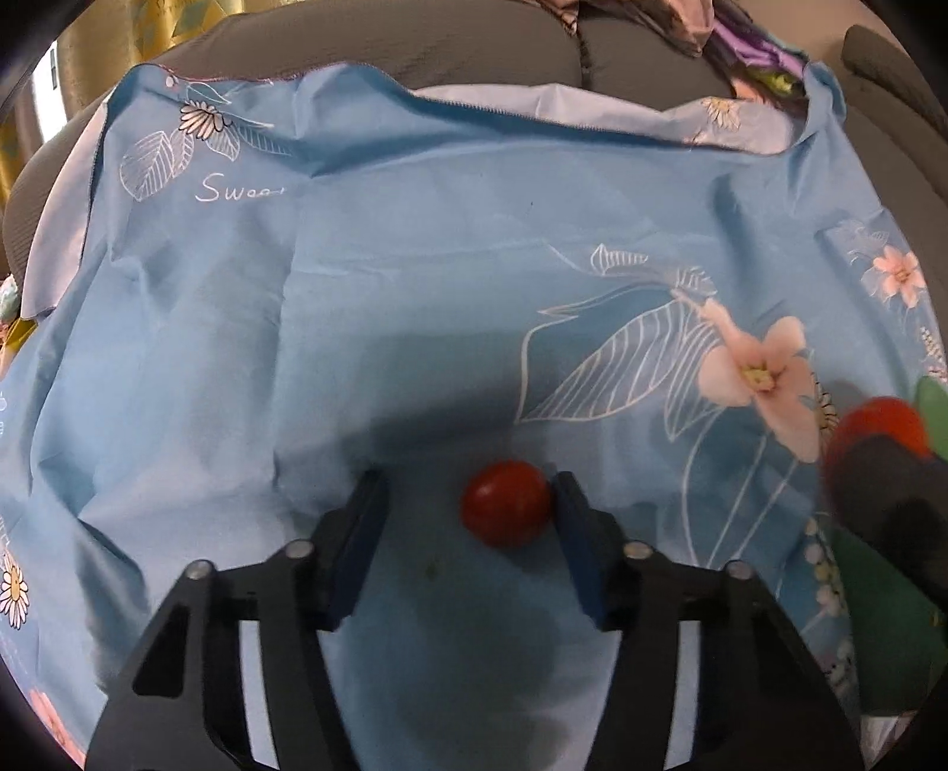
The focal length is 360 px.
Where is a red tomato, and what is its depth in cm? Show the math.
Position in the image: (508, 502)
Edge pixels: (461, 504), (551, 504)
Size in pixels = 551 - 461 = 90 px
Actual size ≈ 2.8 cm
Depth = focal length * actual size / size in pixels = 360 * 2.8 / 90 = 11.2 cm
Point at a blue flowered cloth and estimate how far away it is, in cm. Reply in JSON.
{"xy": [330, 274], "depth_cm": 17.3}
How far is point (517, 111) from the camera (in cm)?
27.2
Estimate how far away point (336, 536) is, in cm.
8.1
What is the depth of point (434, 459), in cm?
11.7
